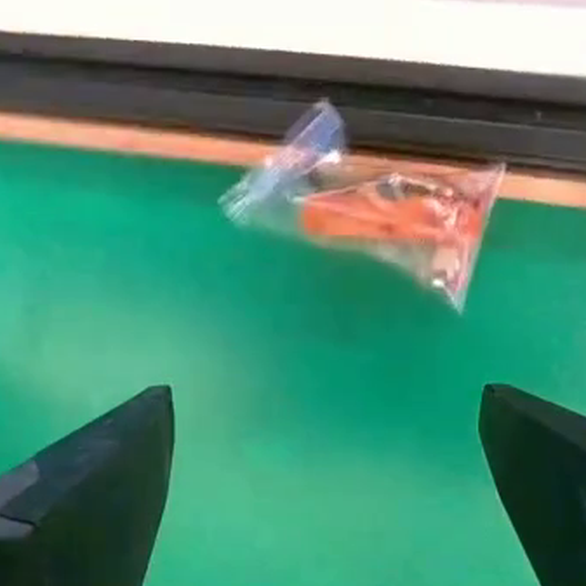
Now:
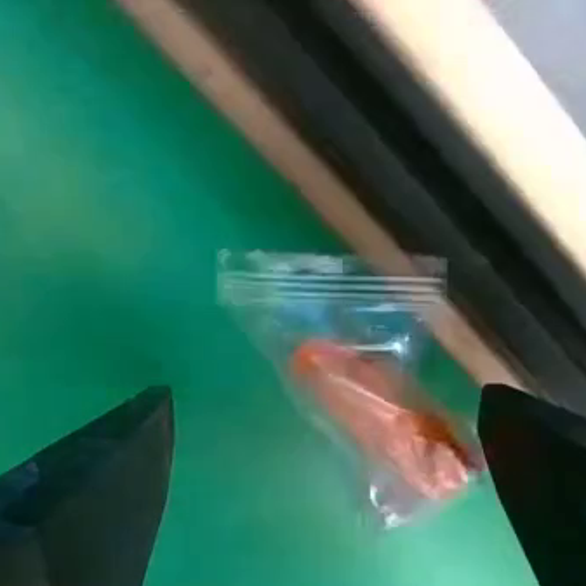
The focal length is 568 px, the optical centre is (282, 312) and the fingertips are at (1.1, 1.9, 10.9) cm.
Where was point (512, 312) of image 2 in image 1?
[384, 122]
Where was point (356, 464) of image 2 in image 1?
[408, 266]
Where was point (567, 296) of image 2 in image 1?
[422, 83]
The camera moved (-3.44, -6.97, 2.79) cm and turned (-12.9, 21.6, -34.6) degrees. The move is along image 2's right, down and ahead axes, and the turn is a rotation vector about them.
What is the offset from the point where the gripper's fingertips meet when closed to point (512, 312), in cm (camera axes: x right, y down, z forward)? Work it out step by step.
Same point in image 1: (384, 122)
Lens distortion: small
With the camera's turn undone = (384, 122) rotated by (12.9, -21.6, 34.6) degrees = (315, 19)
Shift in y = 19 - 312 = -293 px
Pixels from centre = 19 - 312 = -293 px
Depth = (focal length · move down - pixels from centre · move ahead) / shift = (568 · (-6.97) - (-293) · 2.79) / (-293) = (-3958.96 - (-817.47)) / (-293) = -3141.49 / (-293) = 10.7 cm
Right of the camera = (x - centre x) · depth / focal length = (512 - 282) · 10.7 / 568 = 4.3 cm
Down from the camera = (y - centre y) · depth / focal length = (312 - 312) · 10.7 / 568 = 0.0 cm
Offset = (right, down, depth) - fingertips = (4.3, 0.0, 10.7) - (1.1, 1.9, 10.9) = (3.2, -1.9, -0.2) cm
Between the fingers? no
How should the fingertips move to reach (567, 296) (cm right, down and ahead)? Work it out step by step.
Same point in image 1: (422, 83)
Lens distortion: small
With the camera's turn undone = (422, 83) rotated by (12.9, -21.6, 34.6) degrees = (368, 13)
Shift in y = 13 - 296 = -283 px
Pixels from centre = 13 - 312 = -299 px
Depth = (focal length · move down - pixels from centre · move ahead) / shift = (568 · (-6.97) - (-299) · 2.79) / (-283) = (-3958.96 - (-834.21)) / (-283) = -3124.75 / (-283) = 11.0 cm
Right of the camera = (x - centre x) · depth / focal length = (567 - 282) · 11.0 / 568 = 5.5 cm
Down from the camera = (y - centre y) · depth / focal length = (296 - 312) · 11.0 / 568 = -0.3 cm
Offset = (right, down, depth) - fingertips = (5.5, -0.3, 11.0) - (1.1, 1.9, 10.9) = (4.4, -2.2, 0.1) cm
Between the fingers? no
